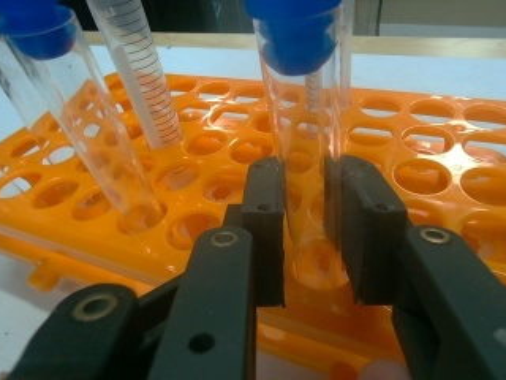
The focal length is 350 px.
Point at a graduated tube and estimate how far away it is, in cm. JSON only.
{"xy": [120, 19], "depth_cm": 11.4}
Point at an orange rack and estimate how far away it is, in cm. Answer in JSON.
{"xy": [457, 149], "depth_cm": 13.0}
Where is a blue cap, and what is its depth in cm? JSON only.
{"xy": [32, 19], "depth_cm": 6.6}
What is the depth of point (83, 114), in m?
0.085
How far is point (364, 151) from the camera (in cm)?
13.5
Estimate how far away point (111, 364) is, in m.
0.048
